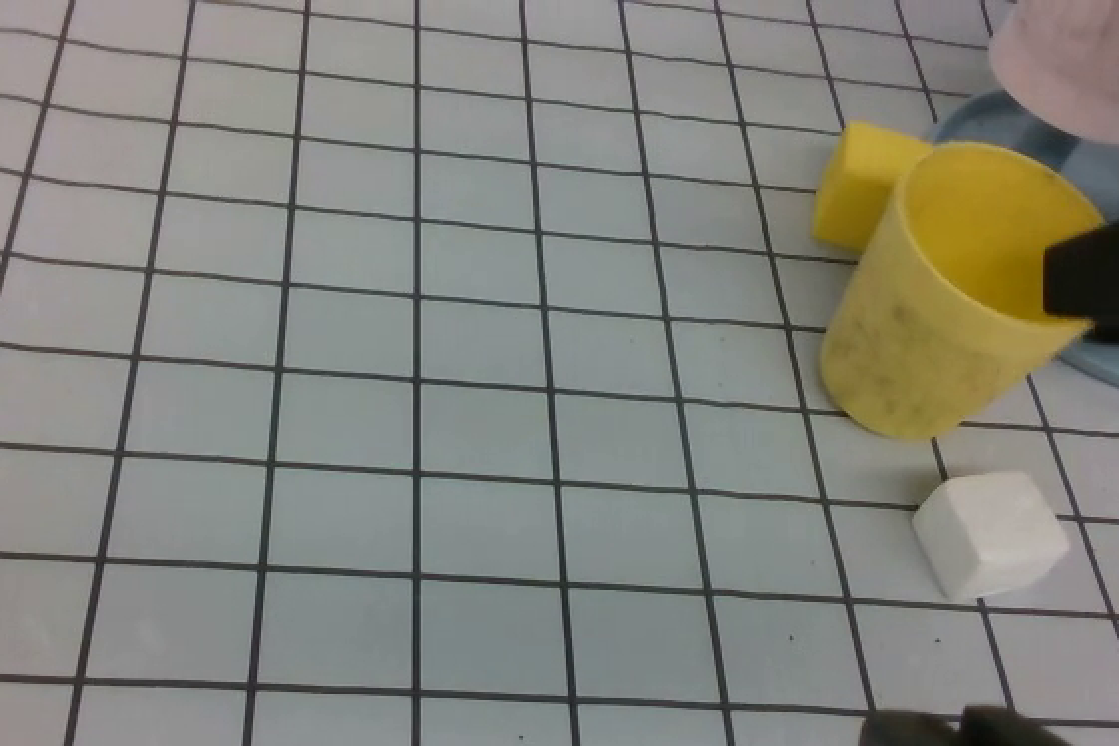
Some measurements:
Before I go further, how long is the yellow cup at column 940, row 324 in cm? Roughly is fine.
Approx. 11 centimetres.
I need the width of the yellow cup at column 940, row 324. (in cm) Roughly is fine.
Approx. 7 centimetres.
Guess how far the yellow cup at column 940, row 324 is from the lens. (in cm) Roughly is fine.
Approx. 42 centimetres.
